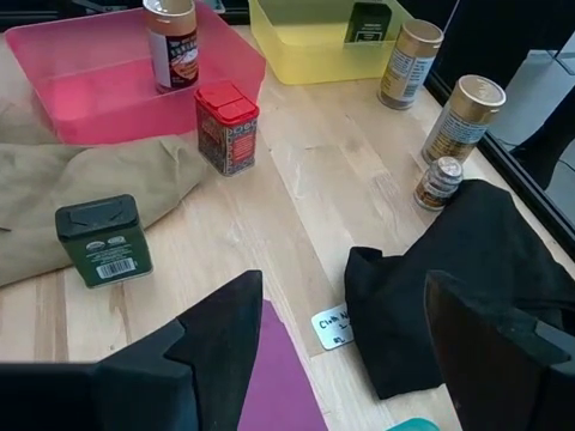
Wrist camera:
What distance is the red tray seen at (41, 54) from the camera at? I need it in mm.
494 mm.
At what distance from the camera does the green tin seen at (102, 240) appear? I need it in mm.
310 mm.
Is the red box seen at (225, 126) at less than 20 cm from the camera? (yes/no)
No.
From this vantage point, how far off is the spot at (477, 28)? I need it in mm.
1647 mm.
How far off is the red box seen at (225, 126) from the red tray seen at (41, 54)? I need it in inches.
11.1 in.
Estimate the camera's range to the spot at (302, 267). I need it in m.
0.396 m.
